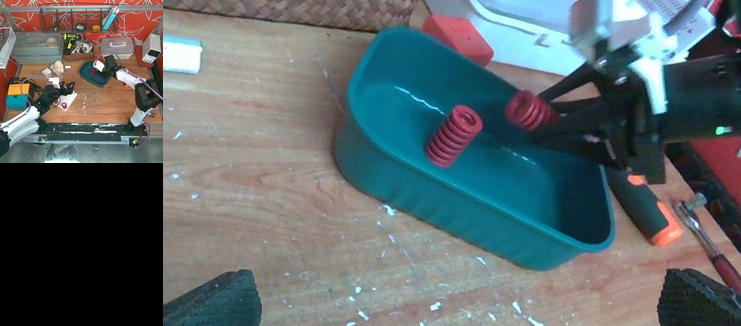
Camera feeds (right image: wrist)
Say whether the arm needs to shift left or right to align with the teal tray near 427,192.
Left.
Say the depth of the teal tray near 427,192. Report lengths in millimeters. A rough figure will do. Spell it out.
Two hundred ninety-five millimetres.
